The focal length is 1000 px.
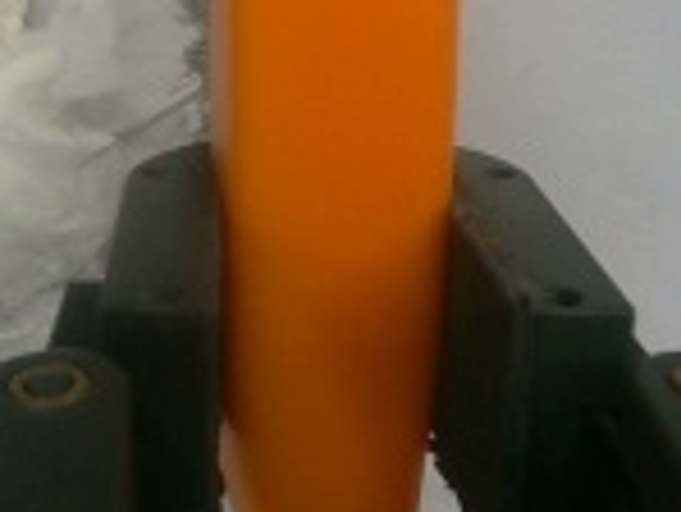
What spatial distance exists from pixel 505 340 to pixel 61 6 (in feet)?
0.506

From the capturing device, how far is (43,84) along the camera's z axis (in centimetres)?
20.0

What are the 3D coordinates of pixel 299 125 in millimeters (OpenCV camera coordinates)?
(-4, -12, 89)

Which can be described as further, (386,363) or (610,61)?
(610,61)

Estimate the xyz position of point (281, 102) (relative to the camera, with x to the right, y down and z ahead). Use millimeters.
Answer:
(-5, -14, 88)

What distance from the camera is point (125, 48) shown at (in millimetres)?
204

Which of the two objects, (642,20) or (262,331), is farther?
(642,20)

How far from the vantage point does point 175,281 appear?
0.079 m

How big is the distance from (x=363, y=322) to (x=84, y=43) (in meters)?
0.131

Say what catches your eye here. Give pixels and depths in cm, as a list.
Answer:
- orange handle (331, 38): 8.8 cm

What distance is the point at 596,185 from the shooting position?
0.207 m

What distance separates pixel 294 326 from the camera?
0.093m

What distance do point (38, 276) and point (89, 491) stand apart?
0.473ft

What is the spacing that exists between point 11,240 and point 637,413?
153 mm

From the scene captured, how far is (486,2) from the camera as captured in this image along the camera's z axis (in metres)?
0.212

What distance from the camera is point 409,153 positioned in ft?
0.299

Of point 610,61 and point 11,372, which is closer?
point 11,372

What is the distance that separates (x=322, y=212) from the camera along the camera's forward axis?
9.1 centimetres
